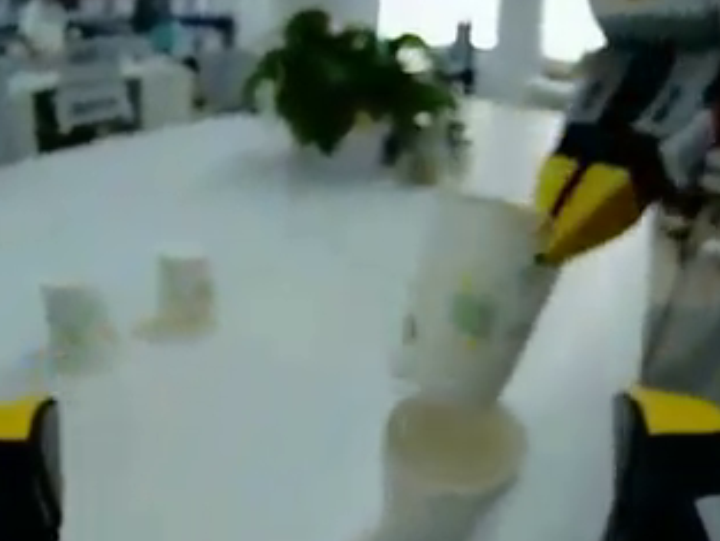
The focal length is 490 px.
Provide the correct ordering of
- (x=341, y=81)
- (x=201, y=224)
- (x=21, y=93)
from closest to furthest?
(x=201, y=224) < (x=341, y=81) < (x=21, y=93)

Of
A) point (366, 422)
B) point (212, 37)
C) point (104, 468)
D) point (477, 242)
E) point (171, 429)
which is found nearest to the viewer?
point (477, 242)

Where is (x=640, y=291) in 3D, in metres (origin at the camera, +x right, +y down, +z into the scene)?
(0.356, 0.038, 0.553)

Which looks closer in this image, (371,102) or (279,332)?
(279,332)

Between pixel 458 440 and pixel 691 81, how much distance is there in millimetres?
201

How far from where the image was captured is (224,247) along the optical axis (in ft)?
2.022

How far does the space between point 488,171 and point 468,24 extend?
1.690m

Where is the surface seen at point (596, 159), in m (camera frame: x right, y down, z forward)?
(0.102, -0.044, 0.189)

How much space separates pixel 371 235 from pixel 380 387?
311 millimetres

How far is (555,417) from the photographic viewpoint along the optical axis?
0.370 meters

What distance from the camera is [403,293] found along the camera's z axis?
54.1 cm

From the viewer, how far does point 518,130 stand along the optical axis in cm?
143.6

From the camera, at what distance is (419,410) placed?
250 mm

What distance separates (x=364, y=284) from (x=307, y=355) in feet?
0.472

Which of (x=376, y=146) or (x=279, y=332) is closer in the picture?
(x=279, y=332)

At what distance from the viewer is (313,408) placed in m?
0.375

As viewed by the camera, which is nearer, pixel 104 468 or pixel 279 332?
pixel 104 468

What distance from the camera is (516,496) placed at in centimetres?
30.1

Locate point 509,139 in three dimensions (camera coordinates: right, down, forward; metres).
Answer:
(0.424, -0.355, 1.298)

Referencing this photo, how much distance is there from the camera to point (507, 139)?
51.07 inches

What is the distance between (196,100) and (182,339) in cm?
314.5

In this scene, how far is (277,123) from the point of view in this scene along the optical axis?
4.347 ft

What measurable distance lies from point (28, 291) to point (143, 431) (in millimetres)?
270
